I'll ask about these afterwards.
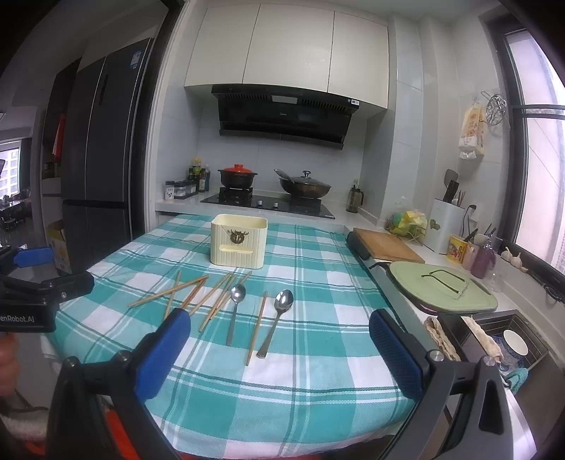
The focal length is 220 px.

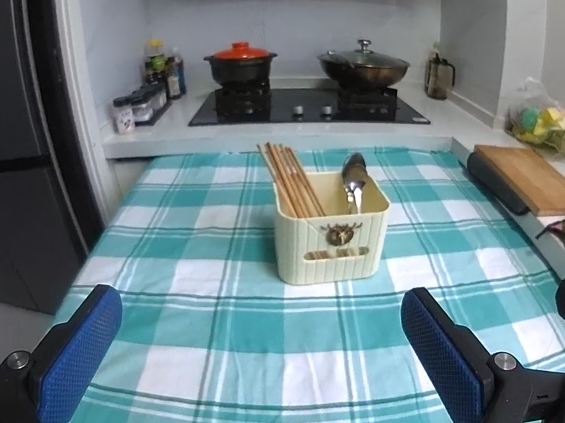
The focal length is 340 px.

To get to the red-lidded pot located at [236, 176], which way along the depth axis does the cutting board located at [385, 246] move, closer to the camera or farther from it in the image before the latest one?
Farther.

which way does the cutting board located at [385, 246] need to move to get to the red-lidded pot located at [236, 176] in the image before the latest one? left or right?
Left.

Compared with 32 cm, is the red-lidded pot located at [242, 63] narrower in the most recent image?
Yes.

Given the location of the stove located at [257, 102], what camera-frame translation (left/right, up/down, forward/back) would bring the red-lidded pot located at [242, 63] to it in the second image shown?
Right by 4.8 cm, down by 11.2 cm and forward by 7.1 cm.

